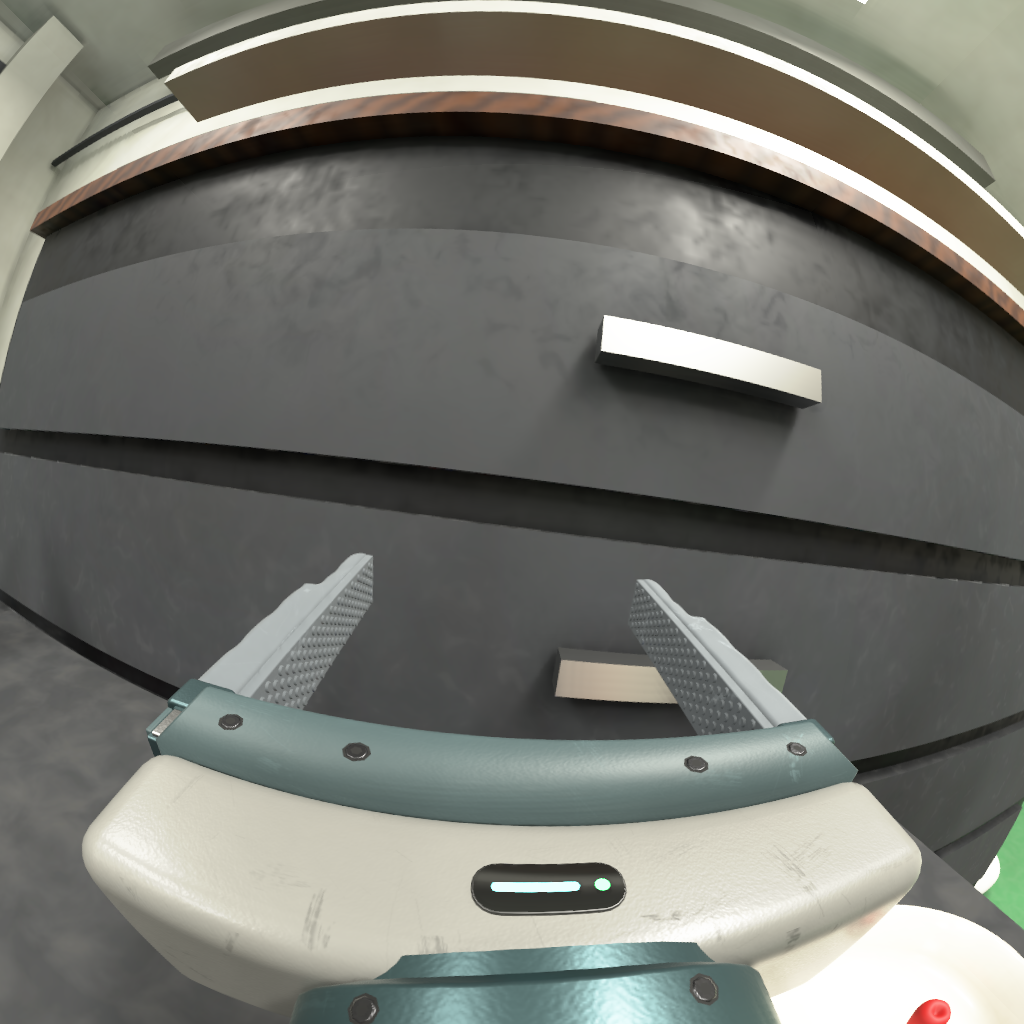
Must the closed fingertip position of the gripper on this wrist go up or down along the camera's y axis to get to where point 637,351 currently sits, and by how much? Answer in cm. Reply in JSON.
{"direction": "up", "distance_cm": 15.8}

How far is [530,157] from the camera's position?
36.6cm

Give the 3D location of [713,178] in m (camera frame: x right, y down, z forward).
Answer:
(0.227, -0.376, 0.363)

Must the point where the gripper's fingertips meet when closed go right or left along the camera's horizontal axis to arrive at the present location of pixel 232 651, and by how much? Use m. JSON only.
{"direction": "left", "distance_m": 0.072}

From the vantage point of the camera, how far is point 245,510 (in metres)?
0.35

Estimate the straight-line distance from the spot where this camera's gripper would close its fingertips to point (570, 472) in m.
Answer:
0.16

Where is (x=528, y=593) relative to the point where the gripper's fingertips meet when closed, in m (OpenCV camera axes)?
(0.017, 0.027, 0.142)

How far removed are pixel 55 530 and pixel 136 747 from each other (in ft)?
1.18

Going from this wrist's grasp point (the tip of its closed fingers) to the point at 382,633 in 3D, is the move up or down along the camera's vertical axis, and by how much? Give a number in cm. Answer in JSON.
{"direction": "down", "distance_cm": 6.3}

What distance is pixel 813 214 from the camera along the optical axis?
361mm

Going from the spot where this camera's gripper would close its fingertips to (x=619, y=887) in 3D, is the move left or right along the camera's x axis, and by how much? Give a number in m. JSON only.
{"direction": "right", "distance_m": 0.017}

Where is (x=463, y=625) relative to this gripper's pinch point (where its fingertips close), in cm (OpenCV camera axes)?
(-3.5, 5.4, 14.3)

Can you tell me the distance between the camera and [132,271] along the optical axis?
1.145ft

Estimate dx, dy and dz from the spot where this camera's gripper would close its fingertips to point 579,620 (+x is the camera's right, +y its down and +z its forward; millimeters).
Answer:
(58, 50, 142)

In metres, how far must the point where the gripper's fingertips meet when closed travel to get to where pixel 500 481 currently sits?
0.18

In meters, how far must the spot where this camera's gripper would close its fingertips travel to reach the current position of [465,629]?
0.16

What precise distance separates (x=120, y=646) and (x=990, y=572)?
3.753 ft

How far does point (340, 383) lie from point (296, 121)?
0.36 meters

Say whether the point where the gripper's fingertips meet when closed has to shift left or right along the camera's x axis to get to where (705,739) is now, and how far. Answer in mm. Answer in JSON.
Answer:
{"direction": "right", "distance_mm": 41}

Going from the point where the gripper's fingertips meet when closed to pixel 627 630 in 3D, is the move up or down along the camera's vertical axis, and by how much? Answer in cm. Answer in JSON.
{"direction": "down", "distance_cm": 5.9}
